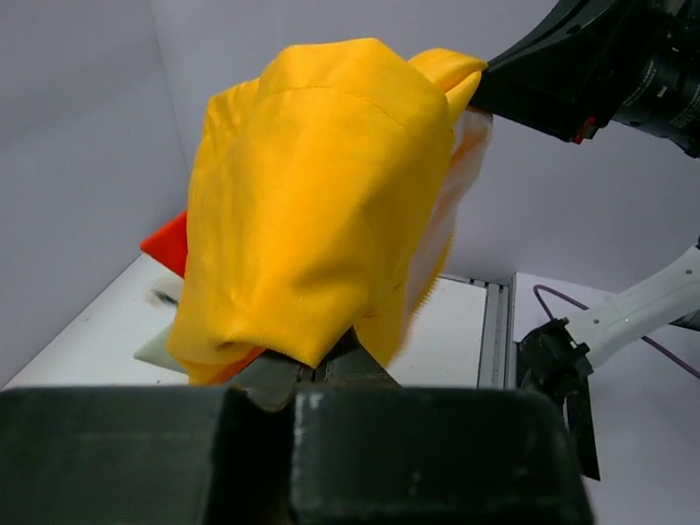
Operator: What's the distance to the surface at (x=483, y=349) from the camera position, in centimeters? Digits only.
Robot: 74.2
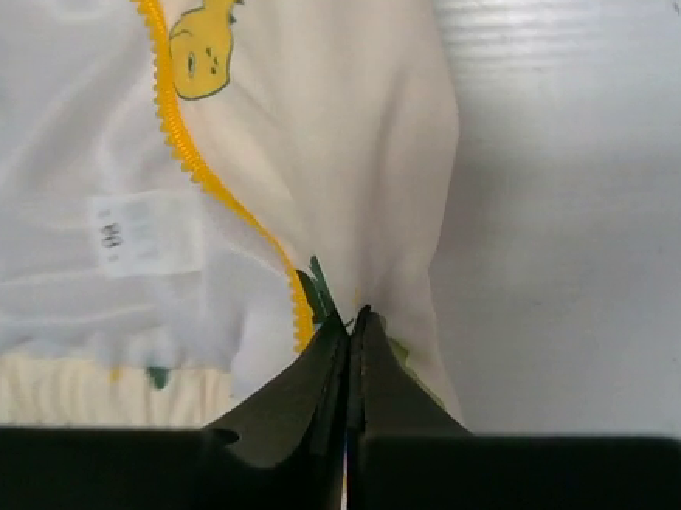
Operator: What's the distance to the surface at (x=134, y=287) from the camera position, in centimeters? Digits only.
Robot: 21.6
